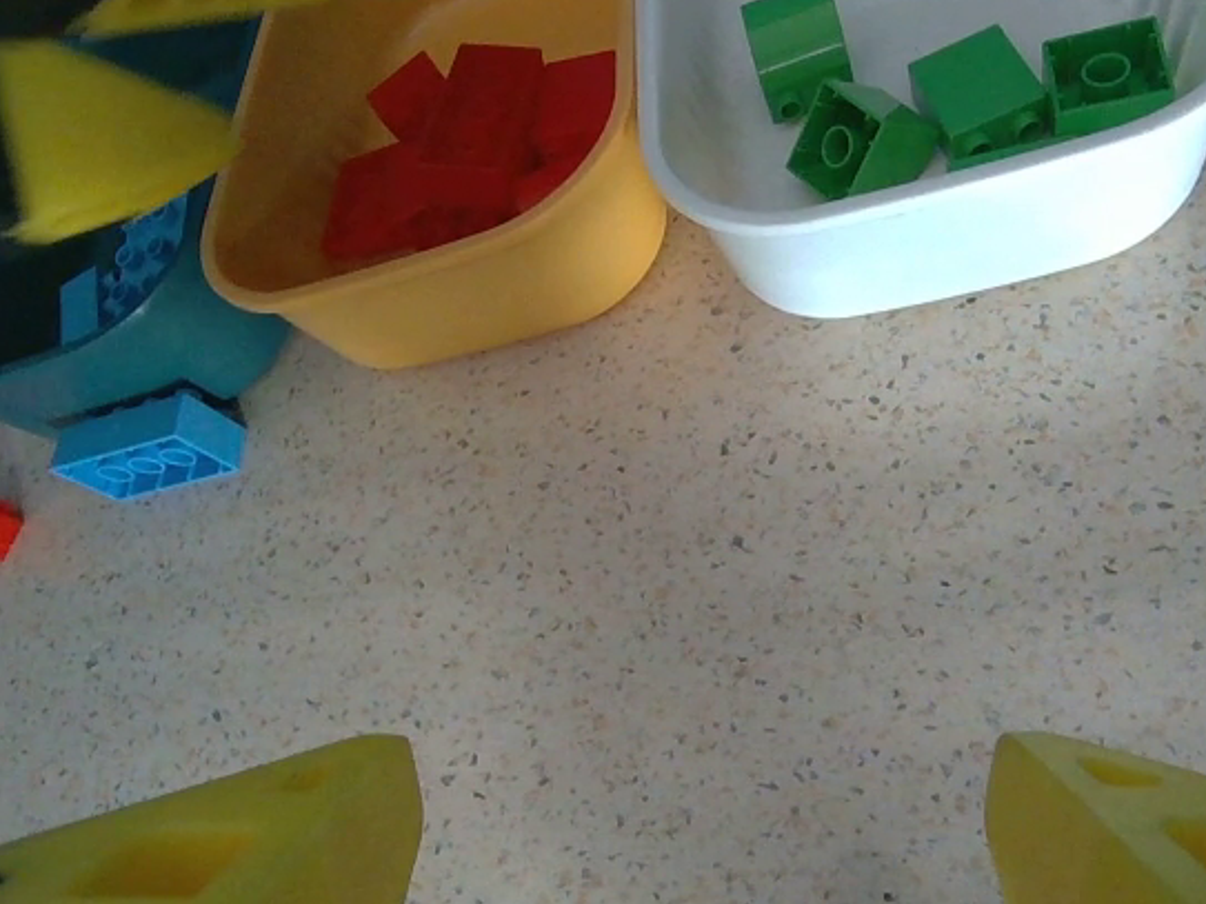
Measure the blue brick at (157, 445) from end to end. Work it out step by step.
Real span ≈ 7.2 cm
Edges: (55, 472), (240, 425)
Apparent span = √((240 − 55)² + (472 − 425)²) = 191 px
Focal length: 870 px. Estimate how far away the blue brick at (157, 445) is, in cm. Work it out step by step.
Depth = focal length × real span / apparent span = 870 × 7.2 / 191 = 32.8 cm
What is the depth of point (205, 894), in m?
0.060
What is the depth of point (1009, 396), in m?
0.248
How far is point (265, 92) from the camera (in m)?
0.340
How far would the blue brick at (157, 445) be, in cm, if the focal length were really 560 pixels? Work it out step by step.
Depth = focal length × real span / apparent span = 560 × 7.2 / 191 = 21.1 cm
